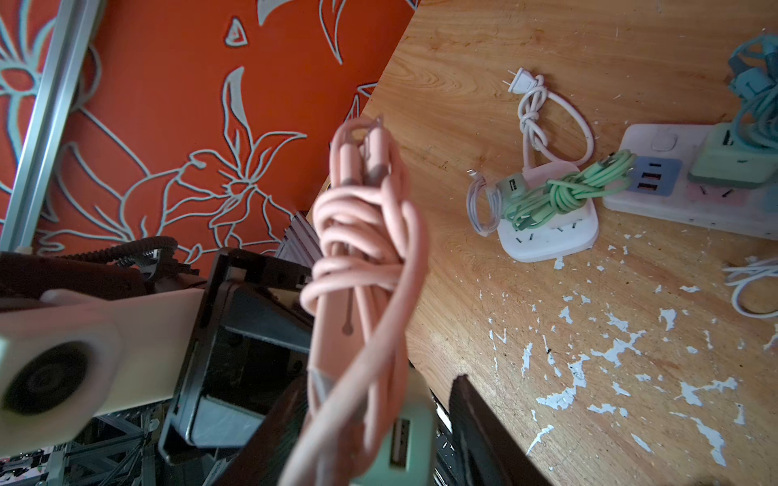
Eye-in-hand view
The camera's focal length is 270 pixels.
Prompt: Right or left: which way to slide the gripper toward the power strip at (663, 196)?
Response: right

Prompt: Distance from the end of the fingers to the small white square socket block at (565, 235), please. I need it in centimeters. A rough figure will do.
Response: 29 cm

Prompt: Report the distance the power strip at (663, 196) lies ahead of the fingertips along the gripper's heading. I need it in centimeters. A rough figure will do.
Response: 18 cm

